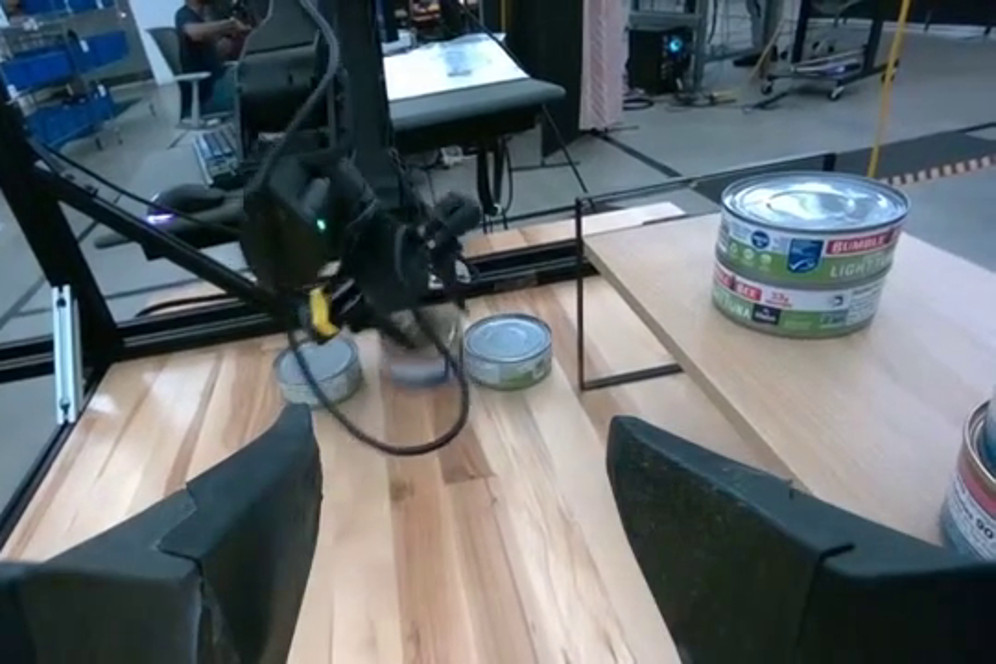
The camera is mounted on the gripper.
Required end-effector translation to the tin at (808, 231)?
184 mm right, 2 mm up, 197 mm forward.
